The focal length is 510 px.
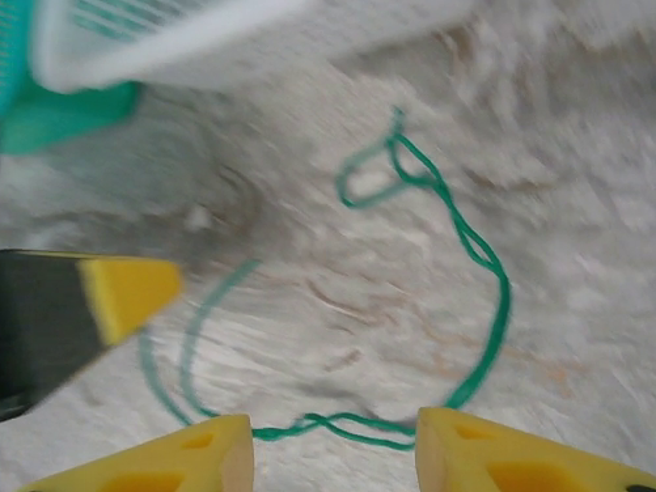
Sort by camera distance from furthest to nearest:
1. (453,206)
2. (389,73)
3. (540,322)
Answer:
(389,73) → (453,206) → (540,322)

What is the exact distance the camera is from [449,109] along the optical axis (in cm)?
24.9

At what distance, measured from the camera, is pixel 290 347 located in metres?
0.28

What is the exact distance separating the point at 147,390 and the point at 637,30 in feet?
1.13

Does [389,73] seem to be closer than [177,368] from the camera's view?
Yes

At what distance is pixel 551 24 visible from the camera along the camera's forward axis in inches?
8.90

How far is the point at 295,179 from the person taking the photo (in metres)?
0.30

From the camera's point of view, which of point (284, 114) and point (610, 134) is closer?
point (610, 134)

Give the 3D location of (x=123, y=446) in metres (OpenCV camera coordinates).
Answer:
(-0.143, 0.141, 0.356)

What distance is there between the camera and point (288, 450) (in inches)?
10.79

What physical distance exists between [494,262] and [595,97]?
8.0 centimetres

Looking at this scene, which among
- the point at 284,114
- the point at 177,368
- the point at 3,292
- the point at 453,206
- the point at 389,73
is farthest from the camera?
the point at 177,368

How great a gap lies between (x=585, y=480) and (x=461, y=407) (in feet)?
0.55

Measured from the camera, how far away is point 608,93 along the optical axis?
0.21m

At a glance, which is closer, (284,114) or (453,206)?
(453,206)

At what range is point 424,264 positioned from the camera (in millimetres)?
245

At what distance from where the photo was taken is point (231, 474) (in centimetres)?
7.7

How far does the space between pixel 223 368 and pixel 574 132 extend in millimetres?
230

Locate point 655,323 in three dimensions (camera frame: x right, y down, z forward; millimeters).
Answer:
(121, 29, 187)

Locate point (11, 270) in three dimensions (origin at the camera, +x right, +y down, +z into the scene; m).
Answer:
(-0.118, 0.009, 0.188)

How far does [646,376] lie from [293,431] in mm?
169

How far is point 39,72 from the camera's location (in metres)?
0.28

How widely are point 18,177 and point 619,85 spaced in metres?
0.54
